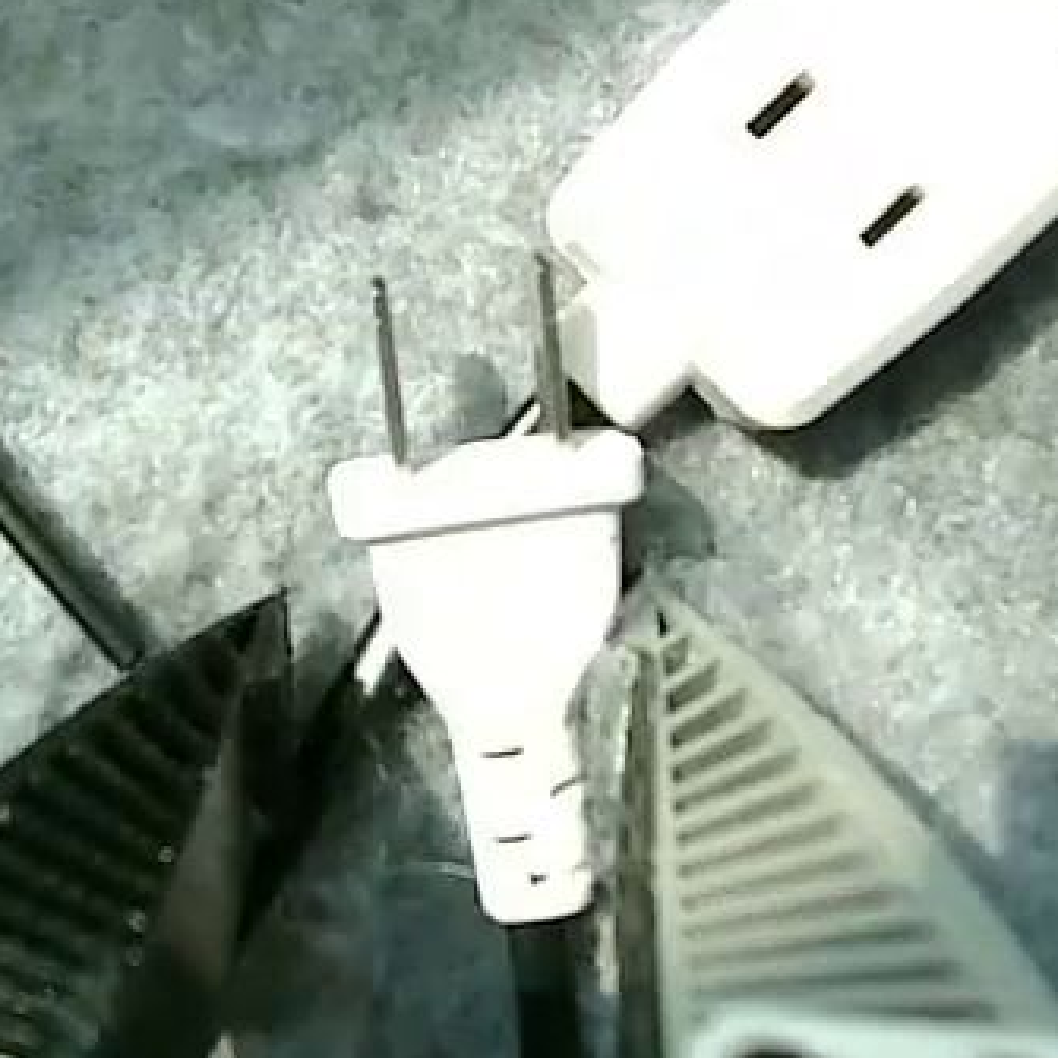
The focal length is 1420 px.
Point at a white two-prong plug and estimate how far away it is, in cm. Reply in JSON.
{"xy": [487, 538], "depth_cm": 11.3}
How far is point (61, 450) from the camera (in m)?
0.126
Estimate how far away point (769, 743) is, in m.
0.105
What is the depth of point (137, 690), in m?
0.111
